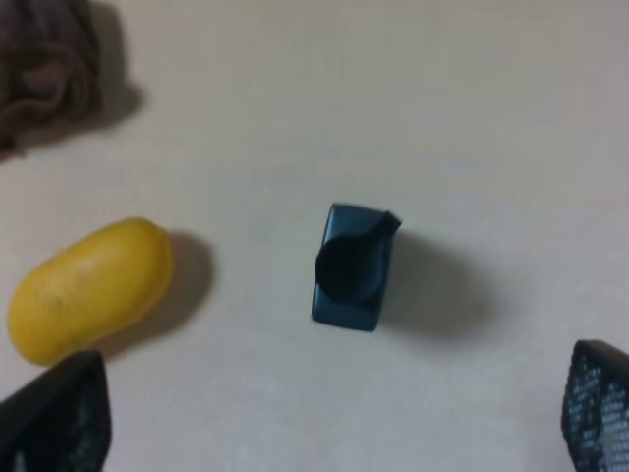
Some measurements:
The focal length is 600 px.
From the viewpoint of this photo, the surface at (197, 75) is 0.419 m away.
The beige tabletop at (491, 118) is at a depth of 0.403 m.
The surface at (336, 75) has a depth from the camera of 0.412 m.
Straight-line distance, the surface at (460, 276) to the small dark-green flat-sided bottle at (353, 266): 0.150 m.
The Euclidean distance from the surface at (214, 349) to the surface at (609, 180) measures 0.283 m.
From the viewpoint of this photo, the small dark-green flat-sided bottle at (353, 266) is 0.267 m away.
